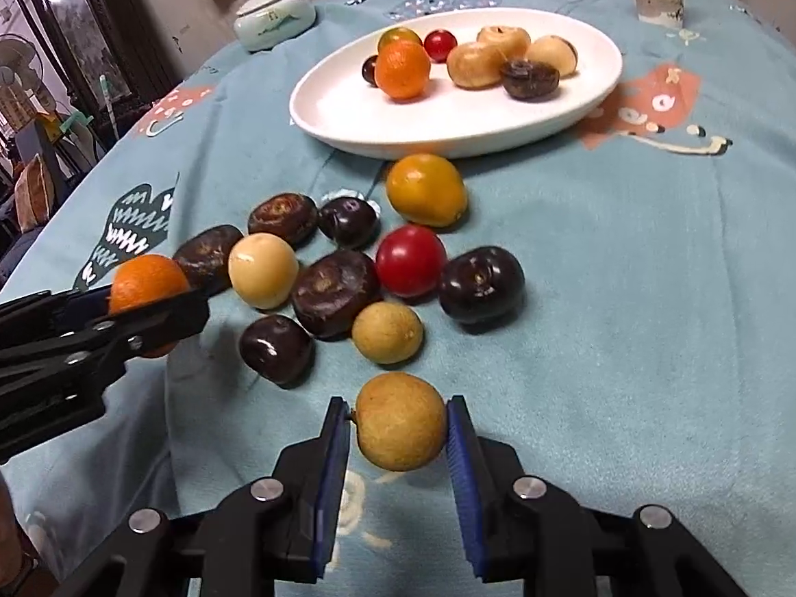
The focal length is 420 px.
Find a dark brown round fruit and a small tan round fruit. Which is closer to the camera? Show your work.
Dark brown round fruit: pixel (331, 292), depth ~ 18.4 cm
Small tan round fruit: pixel (399, 416), depth ~ 10.6 cm
Depths: 10.6 < 18.4
Answer: small tan round fruit
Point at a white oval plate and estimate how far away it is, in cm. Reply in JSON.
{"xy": [335, 98], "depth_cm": 32.1}
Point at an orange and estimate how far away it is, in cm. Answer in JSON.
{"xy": [403, 67], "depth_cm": 27.2}
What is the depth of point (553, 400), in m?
0.145
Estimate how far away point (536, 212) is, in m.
0.200
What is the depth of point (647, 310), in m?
0.153
